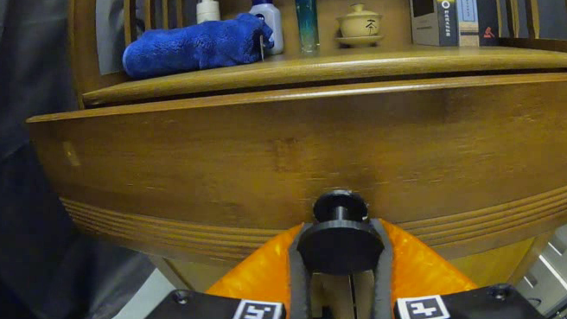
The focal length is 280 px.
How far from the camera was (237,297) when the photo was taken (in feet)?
0.305

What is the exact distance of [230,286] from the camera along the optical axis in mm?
101

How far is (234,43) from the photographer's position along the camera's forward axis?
283 mm

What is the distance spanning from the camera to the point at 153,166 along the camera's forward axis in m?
0.180

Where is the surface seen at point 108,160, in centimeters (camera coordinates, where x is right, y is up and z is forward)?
(-14.1, -0.8, 19.5)

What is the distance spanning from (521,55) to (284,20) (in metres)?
0.469

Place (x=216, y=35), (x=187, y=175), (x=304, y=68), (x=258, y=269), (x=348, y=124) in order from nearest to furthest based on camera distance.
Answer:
(x=258, y=269) < (x=348, y=124) < (x=187, y=175) < (x=304, y=68) < (x=216, y=35)

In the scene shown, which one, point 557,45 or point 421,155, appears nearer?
point 421,155

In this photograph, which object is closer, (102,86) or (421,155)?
(421,155)

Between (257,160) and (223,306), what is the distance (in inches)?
3.75

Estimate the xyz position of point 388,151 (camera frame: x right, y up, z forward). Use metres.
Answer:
(0.055, 0.004, 0.143)

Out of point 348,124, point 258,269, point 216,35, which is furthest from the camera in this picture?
point 216,35

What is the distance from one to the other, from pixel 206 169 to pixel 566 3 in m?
0.392

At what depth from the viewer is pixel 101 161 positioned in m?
0.198

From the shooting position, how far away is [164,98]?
0.790 feet

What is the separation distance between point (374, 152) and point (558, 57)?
9.04 inches

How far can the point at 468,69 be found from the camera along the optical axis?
0.178 metres

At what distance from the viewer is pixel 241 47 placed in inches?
11.33

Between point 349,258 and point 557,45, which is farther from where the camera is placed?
point 557,45

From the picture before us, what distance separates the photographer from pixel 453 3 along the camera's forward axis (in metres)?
0.297

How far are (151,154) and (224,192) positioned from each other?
0.191 ft

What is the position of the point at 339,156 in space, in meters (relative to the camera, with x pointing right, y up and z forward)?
(0.030, 0.001, 0.149)

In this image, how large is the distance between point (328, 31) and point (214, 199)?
0.486 metres
